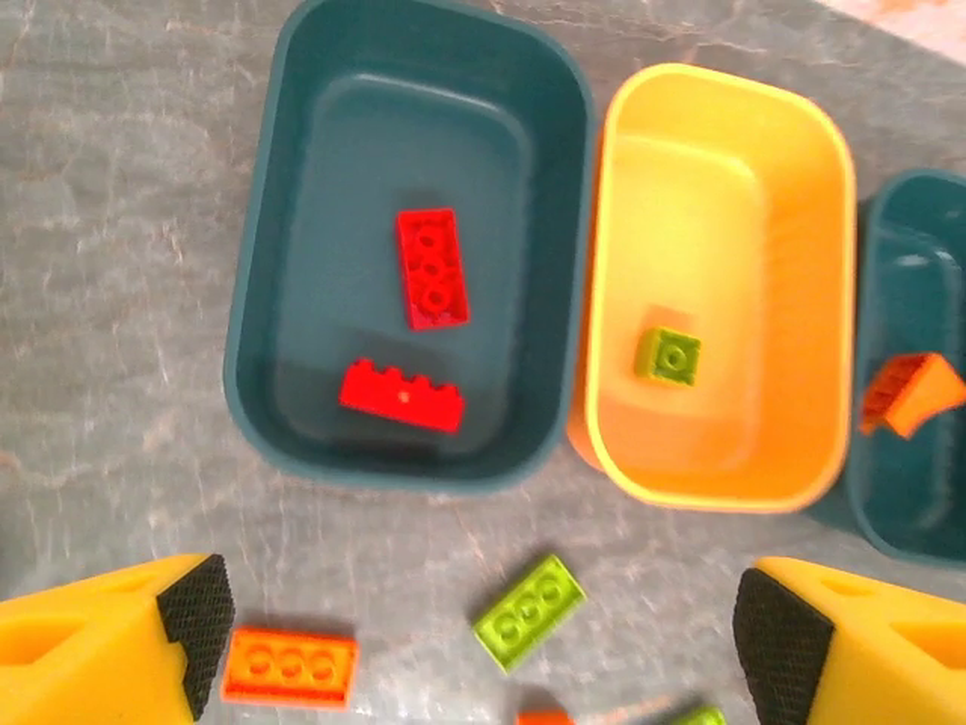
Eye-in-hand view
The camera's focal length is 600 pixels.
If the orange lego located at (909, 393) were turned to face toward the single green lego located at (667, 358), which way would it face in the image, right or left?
left
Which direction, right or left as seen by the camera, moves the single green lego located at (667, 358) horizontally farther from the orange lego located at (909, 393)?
left
